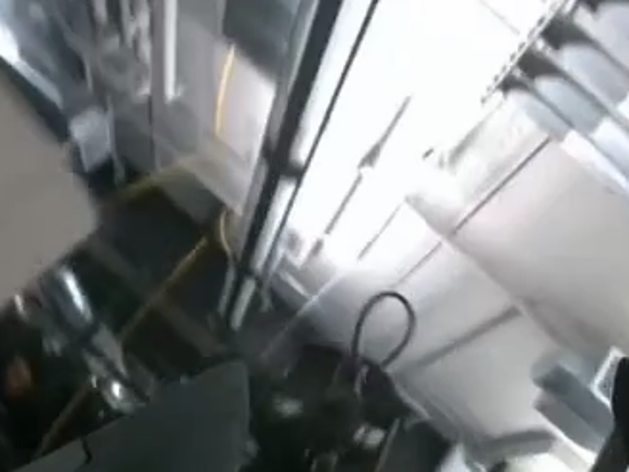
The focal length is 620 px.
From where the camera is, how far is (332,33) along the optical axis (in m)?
1.978

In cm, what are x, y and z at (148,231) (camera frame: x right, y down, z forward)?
(-145.1, -3.1, 573.8)

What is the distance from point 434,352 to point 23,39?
383.9cm

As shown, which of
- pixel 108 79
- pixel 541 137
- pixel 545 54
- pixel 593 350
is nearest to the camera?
pixel 545 54

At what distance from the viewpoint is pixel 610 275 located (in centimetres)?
305.4

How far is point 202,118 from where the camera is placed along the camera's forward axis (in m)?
4.310

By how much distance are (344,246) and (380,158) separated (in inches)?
46.59

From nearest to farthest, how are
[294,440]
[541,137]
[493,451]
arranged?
1. [294,440]
2. [541,137]
3. [493,451]

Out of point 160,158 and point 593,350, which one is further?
point 160,158

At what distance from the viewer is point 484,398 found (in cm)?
484.5

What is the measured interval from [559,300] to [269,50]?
2.093 meters

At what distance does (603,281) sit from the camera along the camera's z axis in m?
3.110

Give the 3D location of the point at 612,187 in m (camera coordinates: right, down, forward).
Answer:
(1.027, -0.170, 2.053)

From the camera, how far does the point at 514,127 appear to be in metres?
2.746

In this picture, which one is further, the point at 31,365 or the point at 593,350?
the point at 31,365

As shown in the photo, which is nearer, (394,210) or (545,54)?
(545,54)

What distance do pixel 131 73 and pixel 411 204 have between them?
2117mm

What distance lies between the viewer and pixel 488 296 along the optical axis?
12.631 feet

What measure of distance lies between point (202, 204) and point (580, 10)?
4.307 m

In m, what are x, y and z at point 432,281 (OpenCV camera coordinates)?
(0.799, 0.305, 4.121)

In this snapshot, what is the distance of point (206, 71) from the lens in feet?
12.568

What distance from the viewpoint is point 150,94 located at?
14.748 feet

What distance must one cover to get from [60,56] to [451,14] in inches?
143.30
